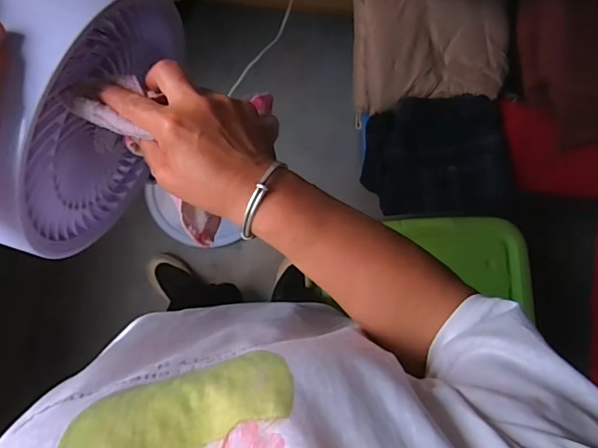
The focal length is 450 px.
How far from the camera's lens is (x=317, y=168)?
1.30 meters

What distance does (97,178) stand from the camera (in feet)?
1.49

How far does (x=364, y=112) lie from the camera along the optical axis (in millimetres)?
937

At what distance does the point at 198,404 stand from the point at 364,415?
0.281 ft

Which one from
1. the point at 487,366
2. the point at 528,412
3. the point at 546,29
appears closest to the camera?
the point at 528,412

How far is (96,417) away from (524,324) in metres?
0.25

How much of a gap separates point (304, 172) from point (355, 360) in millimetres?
1107

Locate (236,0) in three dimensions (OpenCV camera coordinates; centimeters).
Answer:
(-15.2, -56.4, 112.0)

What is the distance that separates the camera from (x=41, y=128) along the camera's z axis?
33.6 centimetres

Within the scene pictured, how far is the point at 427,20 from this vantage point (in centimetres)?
88.5

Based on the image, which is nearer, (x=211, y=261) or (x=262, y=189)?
(x=262, y=189)

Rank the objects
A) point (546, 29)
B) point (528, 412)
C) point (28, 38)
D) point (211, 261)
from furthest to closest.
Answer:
point (211, 261), point (546, 29), point (28, 38), point (528, 412)

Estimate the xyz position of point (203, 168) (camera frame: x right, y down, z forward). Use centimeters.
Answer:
(-6.3, -3.9, 31.5)

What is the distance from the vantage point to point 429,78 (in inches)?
35.08

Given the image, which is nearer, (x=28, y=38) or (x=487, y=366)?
(x=487, y=366)

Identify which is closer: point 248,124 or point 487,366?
point 487,366

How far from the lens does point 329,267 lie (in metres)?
0.32

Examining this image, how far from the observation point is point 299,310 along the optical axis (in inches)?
18.07

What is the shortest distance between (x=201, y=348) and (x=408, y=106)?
68.1 centimetres

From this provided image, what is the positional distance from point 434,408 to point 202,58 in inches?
49.88

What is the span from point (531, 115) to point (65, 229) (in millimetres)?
852

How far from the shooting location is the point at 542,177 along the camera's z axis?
871 mm

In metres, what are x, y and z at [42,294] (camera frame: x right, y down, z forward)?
(-0.696, 0.189, 1.342)
